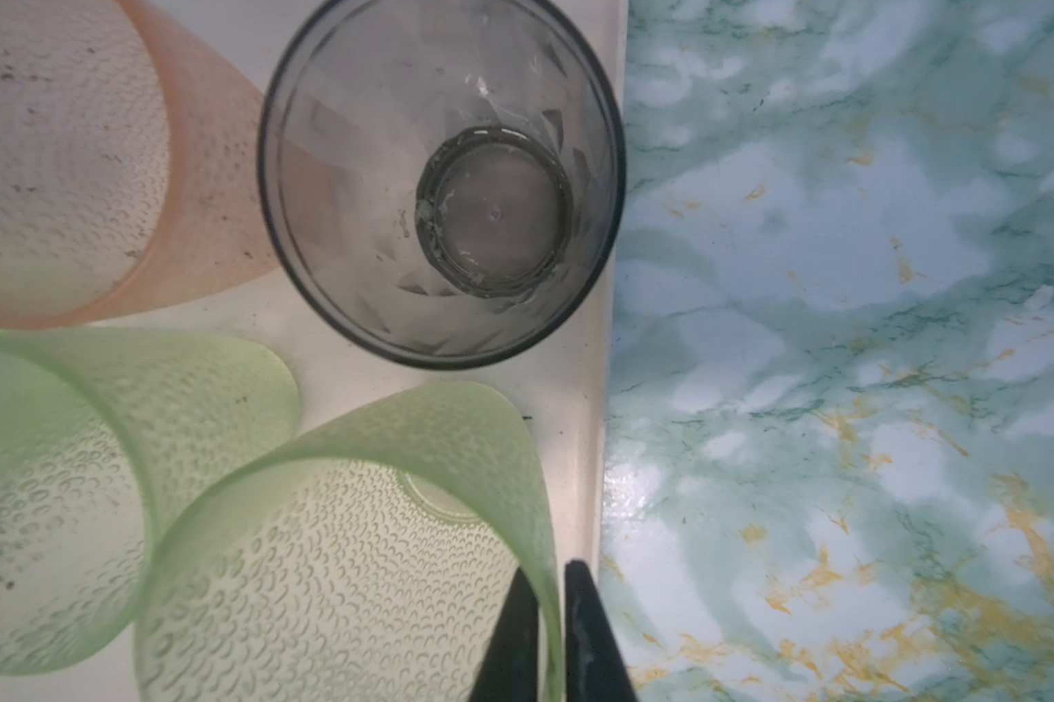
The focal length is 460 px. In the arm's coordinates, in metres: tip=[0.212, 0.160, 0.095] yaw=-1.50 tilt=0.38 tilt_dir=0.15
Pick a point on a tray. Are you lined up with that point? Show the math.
Tray: pixel (581, 389)
Spot straight below the gripper: (543, 587)
Gap right in the picture ≈ 0.012 m
Gap up in the picture ≈ 0.020 m
Picture right, in the arm's axes = (cos(yaw), sin(yaw)) = (cos(-1.50), sin(-1.50)) = (0.071, -0.997)
Picture up, in the arm's axes = (-sin(yaw), cos(yaw)) = (0.997, 0.071)
Move = gap right × picture right + gap up × picture up = 0.012 × (0.071, -0.997) + 0.020 × (0.997, 0.071) = (0.021, -0.011) m
New position = tip + move = (0.212, 0.160) + (0.021, -0.011) = (0.233, 0.149) m
Length of the move = √(0.021² + (-0.011)²) = 0.024 m
Lined up (within 0.02 m)? 0.024 ≥ 0.02, so no
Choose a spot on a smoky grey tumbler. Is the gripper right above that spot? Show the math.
Smoky grey tumbler: pixel (445, 161)
Spot straight below the gripper: (543, 587)
Gap right in the picture ≈ -0.036 m
Gap up in the picture ≈ 0.098 m
Picture right, in the arm's axes = (cos(yaw), sin(yaw)) = (cos(-1.50), sin(-1.50)) = (0.071, -0.997)
Picture up, in the arm's axes = (-sin(yaw), cos(yaw)) = (0.997, 0.071)
Move = gap right × picture right + gap up × picture up = -0.036 × (0.071, -0.997) + 0.098 × (0.997, 0.071) = (0.095, 0.043) m
New position = tip + move = (0.212, 0.160) + (0.095, 0.043) = (0.307, 0.203) m
Length of the move = √(0.095² + 0.043²) = 0.104 m
Lined up (within 0.02 m)? 0.104 ≥ 0.02, so no
